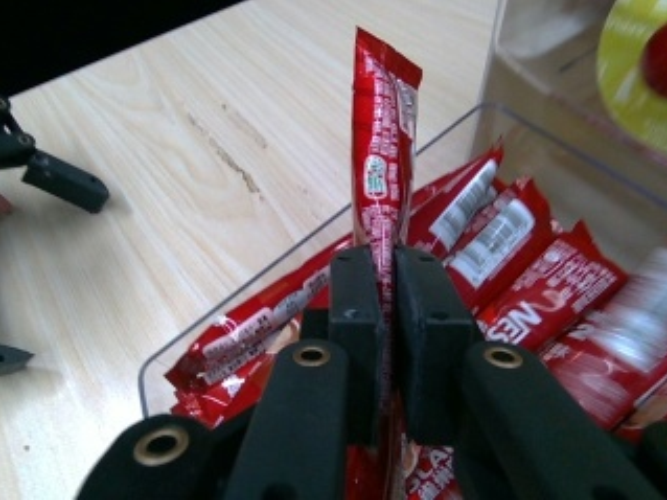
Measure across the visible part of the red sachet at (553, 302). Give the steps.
Real span ≈ 2.1 cm
Endpoints: (525, 270), (570, 322)
Span in the image = √((570 - 525)² + (322 - 270)²) = 69 px
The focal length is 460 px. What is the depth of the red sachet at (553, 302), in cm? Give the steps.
Depth = focal length × real span / span in the image = 460 × 2.1 / 69 = 14.0 cm
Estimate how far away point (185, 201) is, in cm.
26.6
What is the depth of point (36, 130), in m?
0.312
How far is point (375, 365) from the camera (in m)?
0.075
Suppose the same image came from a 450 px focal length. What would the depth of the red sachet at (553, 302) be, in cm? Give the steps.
Depth = focal length × real span / span in the image = 450 × 2.1 / 69 = 13.7 cm
